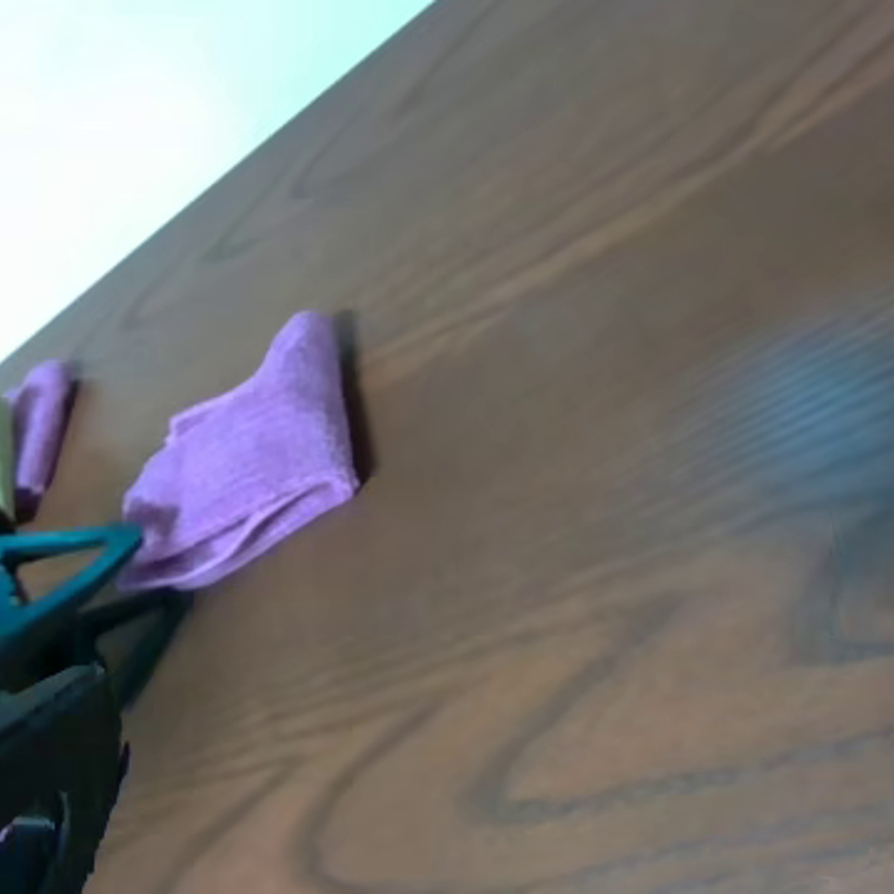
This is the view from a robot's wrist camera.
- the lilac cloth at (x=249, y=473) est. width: 16.6 centimeters
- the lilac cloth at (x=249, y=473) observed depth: 43.7 centimeters
